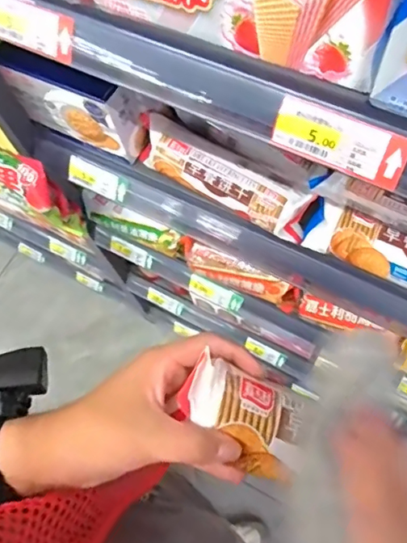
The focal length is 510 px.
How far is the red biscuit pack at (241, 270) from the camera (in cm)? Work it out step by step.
Endpoints: (183, 251), (299, 302)
Physical size ≈ 19.6 cm
Size in pixels = √((299 − 183)² + (302 − 251)²) = 127 px
Depth = focal length × physical size ÷ size in pixels = 510 × 19.6 ÷ 127 = 78.7 cm
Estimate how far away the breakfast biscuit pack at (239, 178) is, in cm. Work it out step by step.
Endpoints: (148, 136), (303, 216)
Physical size ≈ 20.5 cm
Size in pixels = √((303 − 148)² + (216 − 136)²) = 174 px
Depth = focal length × physical size ÷ size in pixels = 510 × 20.5 ÷ 174 = 60.1 cm
